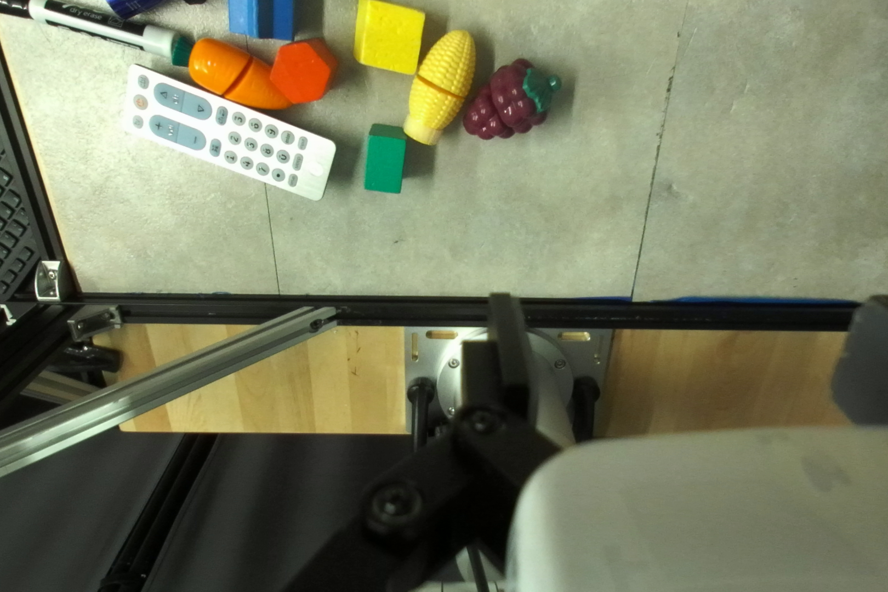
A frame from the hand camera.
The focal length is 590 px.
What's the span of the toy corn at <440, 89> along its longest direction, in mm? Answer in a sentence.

Along its longest axis, the toy corn at <440, 89> measures 78 mm.

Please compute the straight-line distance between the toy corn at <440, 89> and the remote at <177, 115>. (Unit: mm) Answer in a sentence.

The distance from the toy corn at <440, 89> to the remote at <177, 115> is 189 mm.

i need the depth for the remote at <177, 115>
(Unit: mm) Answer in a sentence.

From where the picture was taken, the remote at <177, 115> is about 417 mm away.

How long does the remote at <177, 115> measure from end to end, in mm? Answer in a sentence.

From one end to the other, the remote at <177, 115> is roughly 149 mm.

